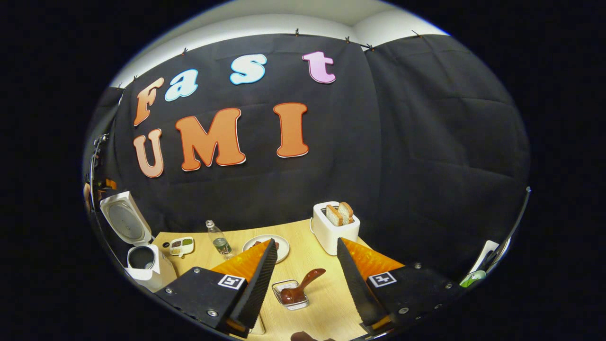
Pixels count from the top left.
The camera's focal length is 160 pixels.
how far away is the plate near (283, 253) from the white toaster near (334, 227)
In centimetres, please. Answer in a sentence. A straight line from the white toaster near (334, 227) to the plate near (283, 253) would be 24.9 centimeters long.
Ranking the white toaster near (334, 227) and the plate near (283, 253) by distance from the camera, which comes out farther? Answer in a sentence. Depth comparison of the white toaster near (334, 227) and the plate near (283, 253): the farther is the plate.
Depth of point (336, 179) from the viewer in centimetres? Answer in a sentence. From the look of it, point (336, 179) is 84.4 centimeters from the camera.
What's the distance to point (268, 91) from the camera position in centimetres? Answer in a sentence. Point (268, 91) has a depth from the camera of 62.1 centimeters.
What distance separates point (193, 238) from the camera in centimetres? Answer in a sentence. From the lens, point (193, 238) is about 59.0 centimeters away.
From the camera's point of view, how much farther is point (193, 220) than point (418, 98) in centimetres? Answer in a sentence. Compared with point (418, 98), point (193, 220) is farther from the lens by 18.2 centimeters.
